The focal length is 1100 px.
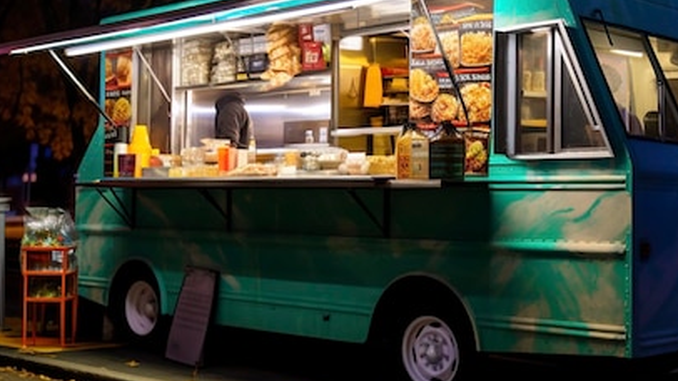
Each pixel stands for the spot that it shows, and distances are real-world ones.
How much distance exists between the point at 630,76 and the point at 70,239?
20.0 ft

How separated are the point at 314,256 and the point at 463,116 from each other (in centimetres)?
188

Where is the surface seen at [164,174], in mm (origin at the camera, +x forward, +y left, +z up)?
(10857, 1706, 155)

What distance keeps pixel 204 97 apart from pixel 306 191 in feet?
9.80

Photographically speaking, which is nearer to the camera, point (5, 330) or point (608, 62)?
point (608, 62)

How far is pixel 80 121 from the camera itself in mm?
21786

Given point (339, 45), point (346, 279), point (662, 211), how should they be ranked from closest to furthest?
1. point (662, 211)
2. point (346, 279)
3. point (339, 45)

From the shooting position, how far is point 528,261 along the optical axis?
7.71 meters

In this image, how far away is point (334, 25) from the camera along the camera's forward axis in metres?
10.9

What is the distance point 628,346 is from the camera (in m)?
7.19

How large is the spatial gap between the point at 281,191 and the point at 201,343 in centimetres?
156

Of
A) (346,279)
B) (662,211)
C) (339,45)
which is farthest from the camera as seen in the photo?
(339,45)

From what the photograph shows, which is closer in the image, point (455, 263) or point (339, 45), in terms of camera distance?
point (455, 263)

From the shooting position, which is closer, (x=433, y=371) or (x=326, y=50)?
(x=433, y=371)

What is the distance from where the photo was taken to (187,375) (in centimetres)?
965

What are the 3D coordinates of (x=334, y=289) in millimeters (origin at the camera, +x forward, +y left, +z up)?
(9081, 34, -816)

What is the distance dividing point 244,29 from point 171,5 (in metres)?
0.76

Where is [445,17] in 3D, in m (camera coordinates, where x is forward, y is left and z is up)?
(8.53, -0.82, 1.34)

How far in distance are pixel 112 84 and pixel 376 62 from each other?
302cm

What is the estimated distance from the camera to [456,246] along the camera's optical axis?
8.17 m

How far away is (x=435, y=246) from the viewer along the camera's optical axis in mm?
8322

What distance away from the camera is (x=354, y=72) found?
1098 cm

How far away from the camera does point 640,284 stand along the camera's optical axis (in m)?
7.22
